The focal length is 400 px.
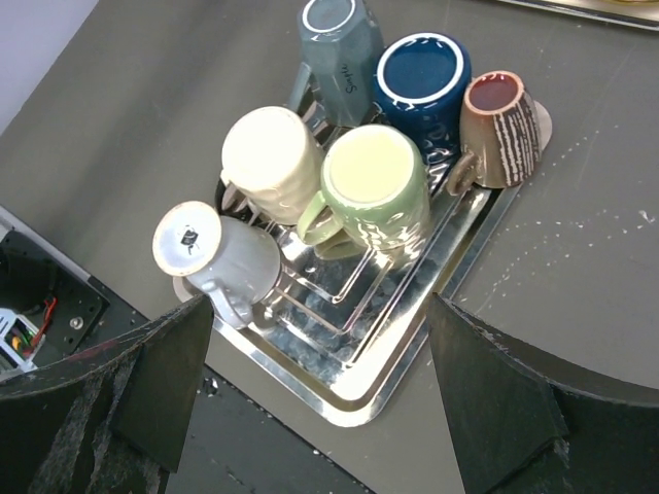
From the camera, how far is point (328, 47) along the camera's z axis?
0.339 m

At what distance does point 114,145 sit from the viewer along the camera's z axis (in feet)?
1.719

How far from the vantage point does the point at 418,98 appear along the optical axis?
32.3 cm

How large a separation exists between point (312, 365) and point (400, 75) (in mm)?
266

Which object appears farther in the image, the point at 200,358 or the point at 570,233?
the point at 570,233

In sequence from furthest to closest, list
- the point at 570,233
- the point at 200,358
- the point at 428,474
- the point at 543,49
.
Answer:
the point at 543,49 > the point at 570,233 > the point at 428,474 > the point at 200,358

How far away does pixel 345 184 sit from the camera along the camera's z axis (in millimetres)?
315

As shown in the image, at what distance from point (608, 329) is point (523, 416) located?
0.302 m

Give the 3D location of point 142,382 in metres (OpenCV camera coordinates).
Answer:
(-0.043, 0.030, 0.092)

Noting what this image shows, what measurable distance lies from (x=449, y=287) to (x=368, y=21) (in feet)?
0.785

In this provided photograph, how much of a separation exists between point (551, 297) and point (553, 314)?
1.4cm

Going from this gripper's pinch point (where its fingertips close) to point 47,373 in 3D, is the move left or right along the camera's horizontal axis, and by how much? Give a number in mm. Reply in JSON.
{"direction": "left", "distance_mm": 52}

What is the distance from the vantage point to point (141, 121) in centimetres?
52.3

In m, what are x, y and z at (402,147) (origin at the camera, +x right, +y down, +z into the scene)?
(0.056, -0.079, 0.310)

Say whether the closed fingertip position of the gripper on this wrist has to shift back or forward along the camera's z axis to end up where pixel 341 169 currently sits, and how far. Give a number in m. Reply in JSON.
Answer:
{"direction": "forward", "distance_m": 0.171}

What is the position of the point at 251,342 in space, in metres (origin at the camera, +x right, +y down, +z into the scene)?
(-0.075, 0.088, 0.387)

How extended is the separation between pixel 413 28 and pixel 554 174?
0.749 feet

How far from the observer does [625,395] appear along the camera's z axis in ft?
0.215

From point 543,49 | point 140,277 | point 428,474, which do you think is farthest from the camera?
point 140,277

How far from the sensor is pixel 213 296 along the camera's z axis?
13.77 inches

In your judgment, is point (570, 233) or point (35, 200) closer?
point (570, 233)

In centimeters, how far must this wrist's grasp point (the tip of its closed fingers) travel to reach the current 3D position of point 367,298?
23.1

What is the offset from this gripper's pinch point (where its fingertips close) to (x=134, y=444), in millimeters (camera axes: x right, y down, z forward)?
(-40, 23, -61)

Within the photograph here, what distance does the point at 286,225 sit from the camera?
421 mm

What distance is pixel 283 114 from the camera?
35.4 cm

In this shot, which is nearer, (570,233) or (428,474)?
(428,474)

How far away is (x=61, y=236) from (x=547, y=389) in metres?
0.577
